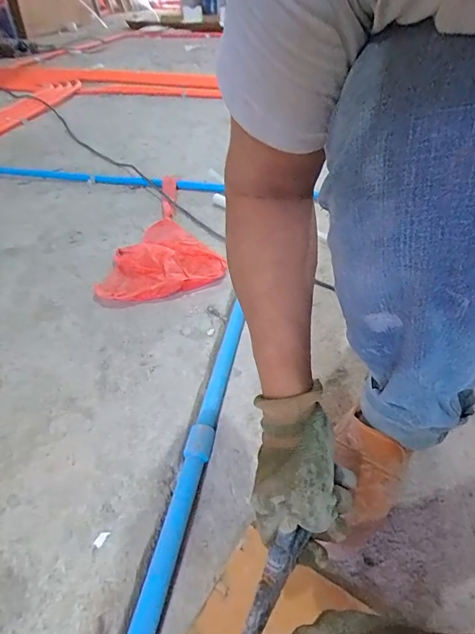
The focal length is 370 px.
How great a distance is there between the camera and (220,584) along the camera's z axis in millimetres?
385

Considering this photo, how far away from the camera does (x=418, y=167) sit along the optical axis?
0.553 feet

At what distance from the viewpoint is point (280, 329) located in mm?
316

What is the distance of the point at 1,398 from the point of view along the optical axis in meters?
0.55

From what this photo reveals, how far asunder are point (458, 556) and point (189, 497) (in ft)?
0.99

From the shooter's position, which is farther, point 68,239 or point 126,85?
point 126,85

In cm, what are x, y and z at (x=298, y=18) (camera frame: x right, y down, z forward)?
(2.9, -14.0, 17.5)

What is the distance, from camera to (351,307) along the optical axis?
0.909 feet

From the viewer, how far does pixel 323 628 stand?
0.24 metres

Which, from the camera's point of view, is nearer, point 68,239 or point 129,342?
point 129,342

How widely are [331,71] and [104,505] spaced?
485 mm

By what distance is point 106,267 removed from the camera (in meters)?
0.77

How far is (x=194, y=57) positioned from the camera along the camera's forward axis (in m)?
2.37

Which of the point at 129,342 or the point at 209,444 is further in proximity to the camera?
the point at 129,342

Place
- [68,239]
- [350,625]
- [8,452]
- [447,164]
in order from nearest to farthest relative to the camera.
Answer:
[447,164], [350,625], [8,452], [68,239]

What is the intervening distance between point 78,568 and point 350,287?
1.360 feet

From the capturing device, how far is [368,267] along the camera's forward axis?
0.23 m

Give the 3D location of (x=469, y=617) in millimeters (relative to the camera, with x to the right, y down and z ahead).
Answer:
(225, 290, 363)

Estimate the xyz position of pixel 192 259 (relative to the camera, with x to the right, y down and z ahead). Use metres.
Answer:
(-0.091, -0.118, 0.765)

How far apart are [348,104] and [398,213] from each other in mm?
60

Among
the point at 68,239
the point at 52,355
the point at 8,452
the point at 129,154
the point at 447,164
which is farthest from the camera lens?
the point at 129,154

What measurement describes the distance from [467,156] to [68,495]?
0.52 m

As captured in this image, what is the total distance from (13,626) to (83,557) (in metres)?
0.08
